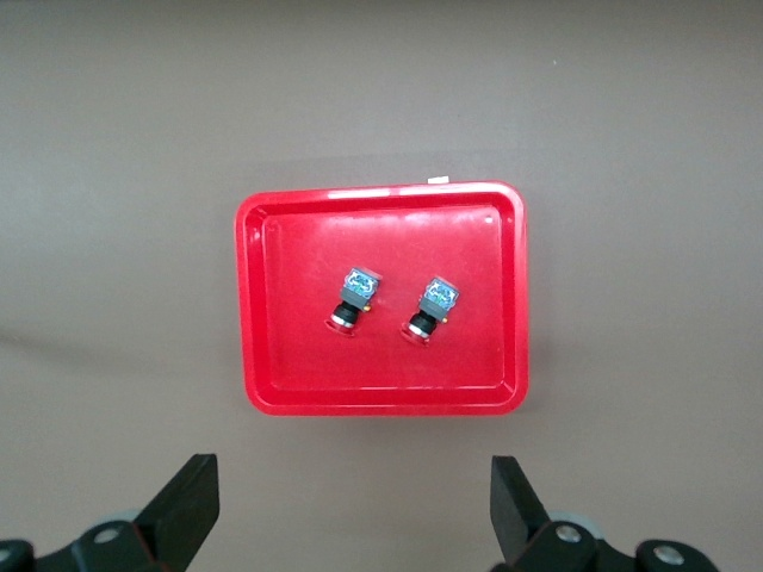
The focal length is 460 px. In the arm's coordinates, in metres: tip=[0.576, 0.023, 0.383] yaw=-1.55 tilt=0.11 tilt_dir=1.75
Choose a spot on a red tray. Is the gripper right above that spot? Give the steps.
Red tray: pixel (459, 232)
Where the gripper would land: (412, 308)
Gap right in the picture ≈ 0.056 m
Gap up in the picture ≈ 0.088 m
Picture right, in the arm's axes = (cos(yaw), sin(yaw)) = (cos(-1.55), sin(-1.55)) = (0.021, -1.000)
Picture up, in the arm's axes = (-sin(yaw), cos(yaw)) = (1.000, 0.021)
Move = gap right × picture right + gap up × picture up = 0.056 × (0.021, -1.000) + 0.088 × (1.000, 0.021) = (0.089, -0.054) m
Goal = tip + move = (0.576, 0.023) + (0.089, -0.054) = (0.665, -0.031) m
Length of the move = √(0.089² + (-0.054)²) = 0.104 m
Lined up (within 0.02 m)? 0.104 ≥ 0.02, so no
